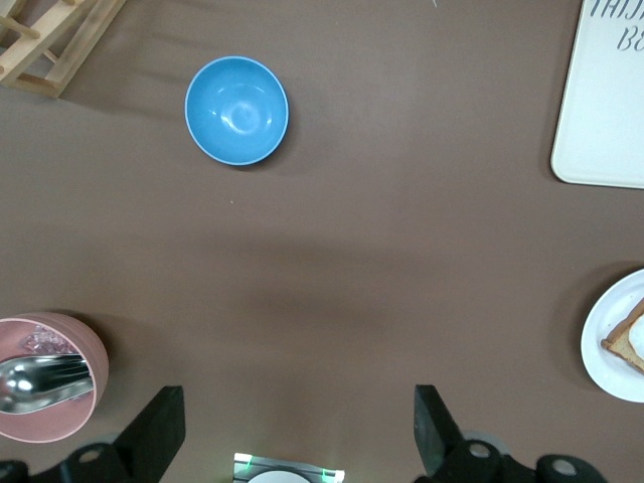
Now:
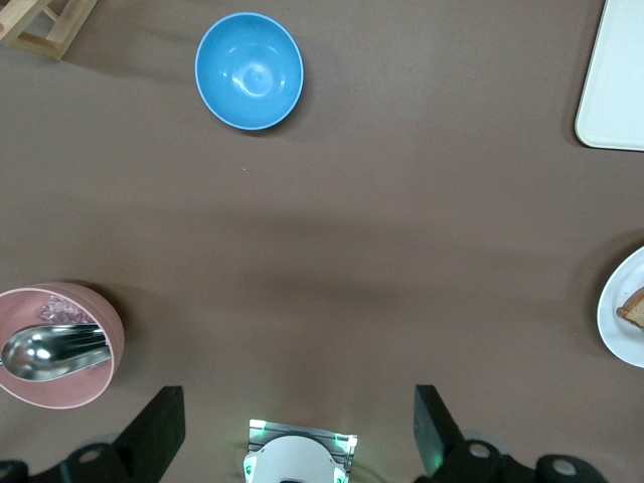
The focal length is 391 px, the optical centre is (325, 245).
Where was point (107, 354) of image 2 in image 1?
[90, 386]
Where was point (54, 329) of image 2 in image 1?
[38, 360]
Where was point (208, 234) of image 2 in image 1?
[196, 265]
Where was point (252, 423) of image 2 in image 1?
[237, 457]
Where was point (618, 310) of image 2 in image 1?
[602, 342]
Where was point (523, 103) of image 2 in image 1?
[501, 140]
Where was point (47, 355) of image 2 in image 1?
[29, 387]
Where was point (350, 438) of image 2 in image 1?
[337, 473]
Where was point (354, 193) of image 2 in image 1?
[339, 226]
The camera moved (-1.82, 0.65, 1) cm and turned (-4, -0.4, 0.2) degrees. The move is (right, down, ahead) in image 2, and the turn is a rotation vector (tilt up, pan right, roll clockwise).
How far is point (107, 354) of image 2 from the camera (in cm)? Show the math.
In image 1: (90, 386)
Lens distortion: small
Without the rotation = (90, 386) rotated by (4, 0.4, -0.2) degrees = (99, 356)
Parallax in x = 99 - 107 = -8 px, too small to triangulate
Depth ≈ 61.8 cm
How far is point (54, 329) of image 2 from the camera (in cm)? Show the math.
In image 1: (38, 360)
Lens distortion: small
Without the rotation = (38, 360) rotated by (4, 0.4, -0.2) degrees = (48, 331)
Parallax in x = 48 - 54 = -6 px, too small to triangulate
Depth ≈ 58.8 cm
